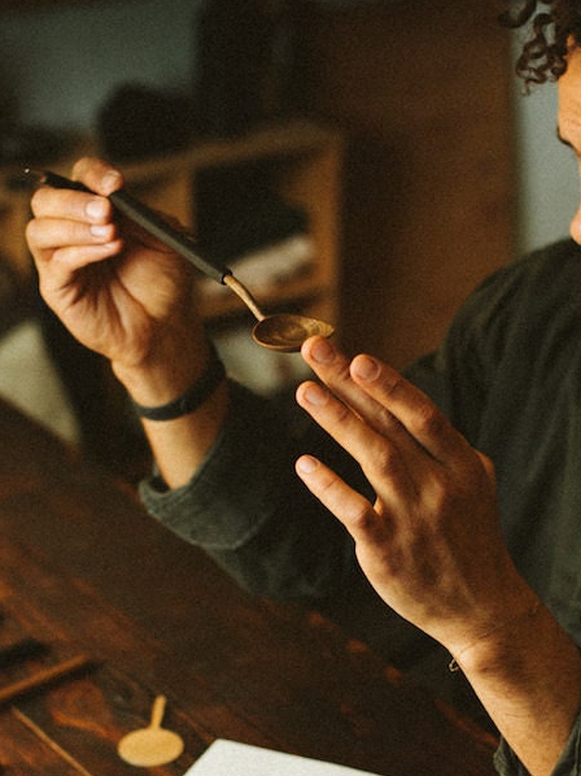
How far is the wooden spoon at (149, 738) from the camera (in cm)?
129.2
